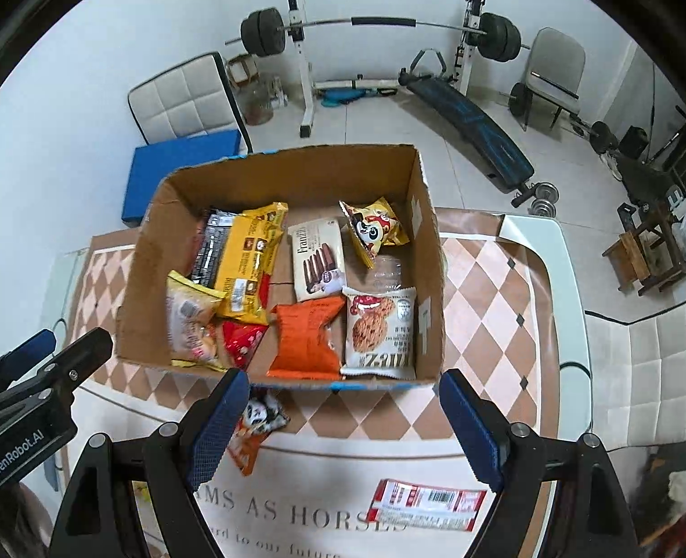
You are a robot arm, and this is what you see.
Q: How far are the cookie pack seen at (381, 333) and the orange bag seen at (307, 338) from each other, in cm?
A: 8
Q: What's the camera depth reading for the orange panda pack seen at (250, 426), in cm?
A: 27
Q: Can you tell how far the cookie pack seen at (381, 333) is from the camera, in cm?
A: 28
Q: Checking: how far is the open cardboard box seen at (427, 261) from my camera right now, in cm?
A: 27
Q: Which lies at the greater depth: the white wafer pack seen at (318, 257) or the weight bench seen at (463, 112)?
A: weight bench
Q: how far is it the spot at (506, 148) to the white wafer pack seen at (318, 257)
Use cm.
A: 133
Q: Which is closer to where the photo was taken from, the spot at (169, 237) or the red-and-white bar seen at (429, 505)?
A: red-and-white bar seen at (429, 505)
